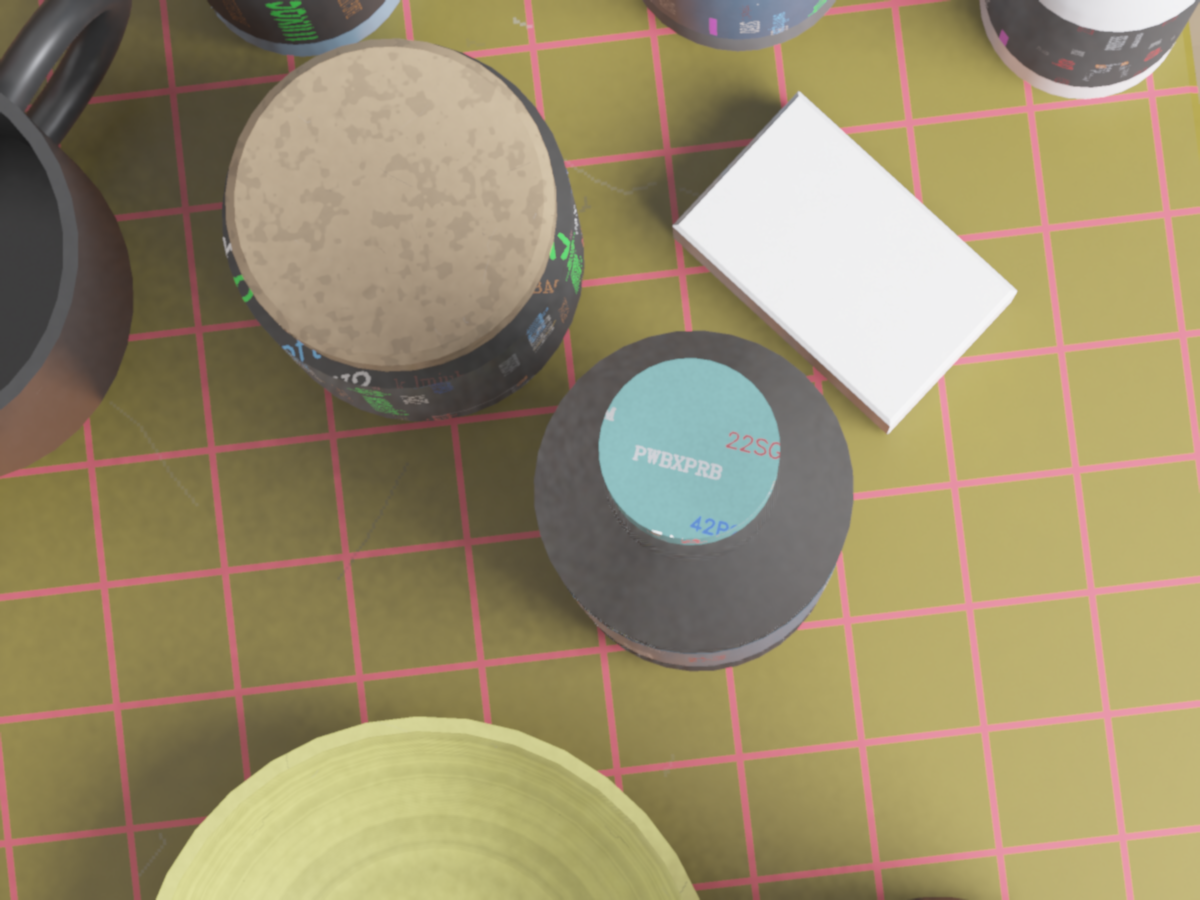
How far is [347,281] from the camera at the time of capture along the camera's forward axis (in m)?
0.837

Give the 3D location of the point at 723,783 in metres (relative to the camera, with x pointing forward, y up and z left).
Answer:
(0.926, -0.073, -0.027)

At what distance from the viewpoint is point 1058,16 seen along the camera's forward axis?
0.856 metres

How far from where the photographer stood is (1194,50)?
156.3 centimetres

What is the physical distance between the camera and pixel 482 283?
83.6 centimetres

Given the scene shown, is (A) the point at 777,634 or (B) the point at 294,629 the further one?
(B) the point at 294,629

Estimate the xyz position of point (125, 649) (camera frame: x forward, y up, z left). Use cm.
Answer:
(93.3, -4.4, 10.4)

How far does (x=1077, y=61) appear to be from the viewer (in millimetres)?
892

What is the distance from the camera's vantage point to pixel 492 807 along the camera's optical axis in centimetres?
91.5

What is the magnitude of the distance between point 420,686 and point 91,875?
0.083 metres

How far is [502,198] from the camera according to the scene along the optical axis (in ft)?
2.746

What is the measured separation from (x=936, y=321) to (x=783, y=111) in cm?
5.6

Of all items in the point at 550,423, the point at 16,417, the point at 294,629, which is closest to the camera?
the point at 550,423

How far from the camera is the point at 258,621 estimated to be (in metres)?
0.932

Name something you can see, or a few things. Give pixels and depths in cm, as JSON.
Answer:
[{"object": "jar", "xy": [405, 229], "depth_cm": 83.7}]

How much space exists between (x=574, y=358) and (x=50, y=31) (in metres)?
0.141

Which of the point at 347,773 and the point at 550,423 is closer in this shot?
the point at 550,423

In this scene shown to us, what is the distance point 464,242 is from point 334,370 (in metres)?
0.041
